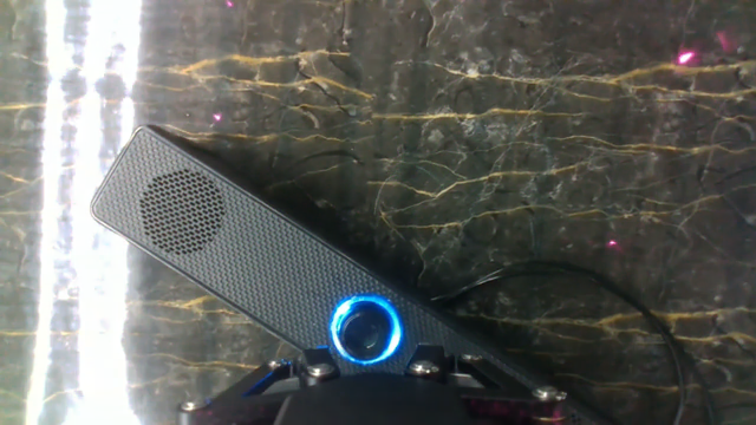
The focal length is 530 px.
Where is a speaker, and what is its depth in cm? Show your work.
Position in the image: (174, 202)
Endpoints: (288, 341), (344, 254)
Size in pixels = √((344 − 288)² + (341 − 254)²) = 103 px
Actual size ≈ 5.5 cm
Depth = focal length × actual size / size in pixels = 530 × 5.5 / 103 = 28.3 cm
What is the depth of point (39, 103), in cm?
33.6
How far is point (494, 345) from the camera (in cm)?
31.3
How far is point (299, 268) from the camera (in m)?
0.28
